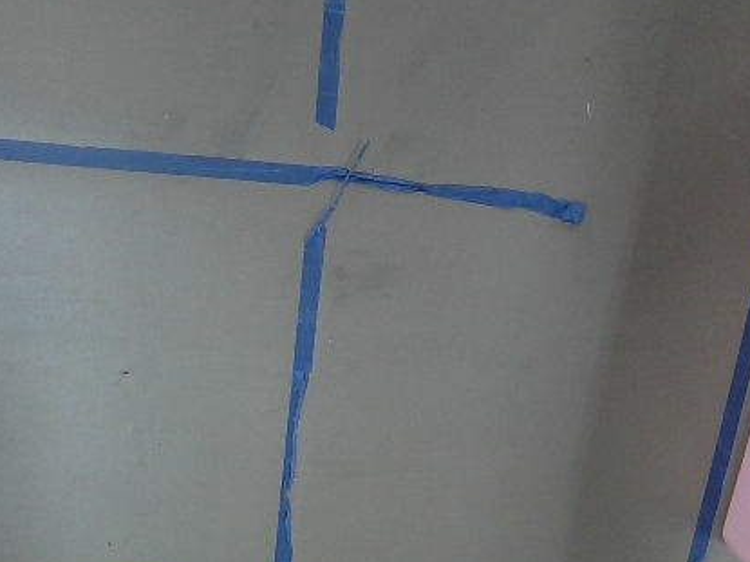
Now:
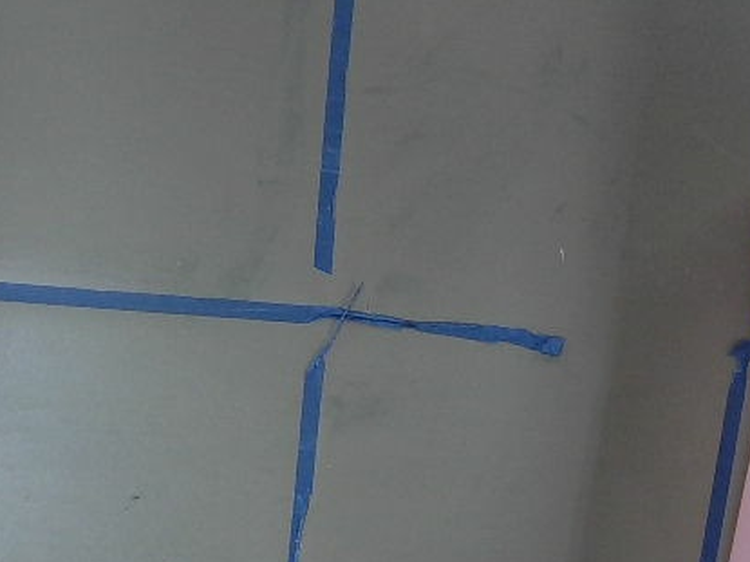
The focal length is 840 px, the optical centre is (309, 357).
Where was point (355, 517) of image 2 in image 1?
[356, 395]
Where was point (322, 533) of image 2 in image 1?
[322, 412]
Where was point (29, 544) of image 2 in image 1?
[14, 421]
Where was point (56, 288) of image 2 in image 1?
[33, 143]
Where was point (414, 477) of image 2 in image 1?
[420, 354]
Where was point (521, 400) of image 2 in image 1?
[537, 272]
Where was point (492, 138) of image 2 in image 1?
out of view
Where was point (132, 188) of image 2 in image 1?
[114, 30]
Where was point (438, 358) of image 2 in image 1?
[449, 225]
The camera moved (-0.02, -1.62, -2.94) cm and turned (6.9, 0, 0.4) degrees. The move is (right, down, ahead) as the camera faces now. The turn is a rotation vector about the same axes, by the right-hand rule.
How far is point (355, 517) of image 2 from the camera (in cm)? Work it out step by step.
In image 1: (356, 395)
Lens distortion: small
Without the rotation = (356, 395) rotated by (-6.9, 0, -0.4) degrees = (357, 497)
Shift in y = 497 − 517 = -20 px
Pixels from centre = 497 − 357 = 140 px
Depth = (focal length × move down − pixels from centre × move ahead) / shift = (840 × (-1.62) − 140 × (-2.94)) / (-20) = (-1360.8 − (-411.6)) / (-20) = -949.2 / (-20) = 47.5 cm
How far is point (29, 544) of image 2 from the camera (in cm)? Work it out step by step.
In image 1: (14, 421)
Lens distortion: small
Without the rotation = (14, 421) rotated by (-6.9, 0, -0.4) degrees = (10, 526)
Shift in x = 10 − 29 = -19 px
Pixels from centre = 10 − 309 = -299 px
Depth = (focal length × move right − pixels from centre × move ahead) / shift = (840 × (-0.02) − (-299) × (-2.94)) / (-19) = (-16.8 − 879.06) / (-19) = -895.86 / (-19) = 47.2 cm
